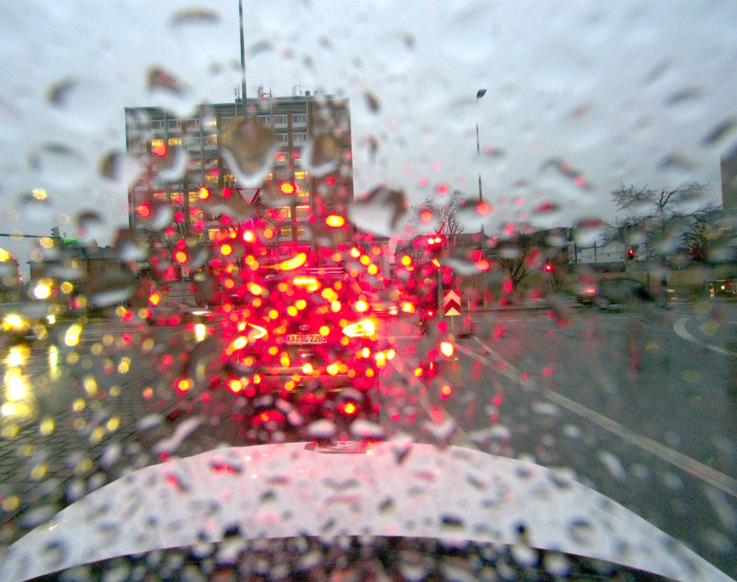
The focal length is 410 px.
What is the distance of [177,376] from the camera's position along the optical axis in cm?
643

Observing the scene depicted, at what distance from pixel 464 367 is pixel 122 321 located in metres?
26.5

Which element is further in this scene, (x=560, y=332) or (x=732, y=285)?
(x=732, y=285)

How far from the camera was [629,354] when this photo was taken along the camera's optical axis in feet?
30.3

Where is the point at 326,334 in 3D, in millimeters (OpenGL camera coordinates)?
(-511, -502, -4815)

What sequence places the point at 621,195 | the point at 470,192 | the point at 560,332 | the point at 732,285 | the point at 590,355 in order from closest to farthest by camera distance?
1. the point at 590,355
2. the point at 560,332
3. the point at 470,192
4. the point at 732,285
5. the point at 621,195

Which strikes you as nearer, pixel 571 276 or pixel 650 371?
pixel 650 371

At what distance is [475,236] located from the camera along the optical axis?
495 inches

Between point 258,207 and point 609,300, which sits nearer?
point 258,207

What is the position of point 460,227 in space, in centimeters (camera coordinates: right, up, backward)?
(269, 188, -1259)

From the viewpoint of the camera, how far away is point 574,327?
1372 cm

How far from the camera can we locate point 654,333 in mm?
11773

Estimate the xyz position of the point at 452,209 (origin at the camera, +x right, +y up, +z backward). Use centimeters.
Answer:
(303, 297, -1559)

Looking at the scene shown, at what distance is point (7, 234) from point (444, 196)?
76.1ft

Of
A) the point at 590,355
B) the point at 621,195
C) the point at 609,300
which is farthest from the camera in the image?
the point at 621,195

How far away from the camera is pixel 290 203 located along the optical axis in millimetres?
12717

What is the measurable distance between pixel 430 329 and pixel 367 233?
16.3 ft

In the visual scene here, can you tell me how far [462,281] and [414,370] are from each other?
3.02 m

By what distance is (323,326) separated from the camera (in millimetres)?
4834

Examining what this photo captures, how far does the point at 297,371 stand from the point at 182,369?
11.3ft

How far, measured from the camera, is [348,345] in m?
4.83

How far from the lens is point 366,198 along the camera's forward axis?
15.6 meters

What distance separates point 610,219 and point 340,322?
52.6 m
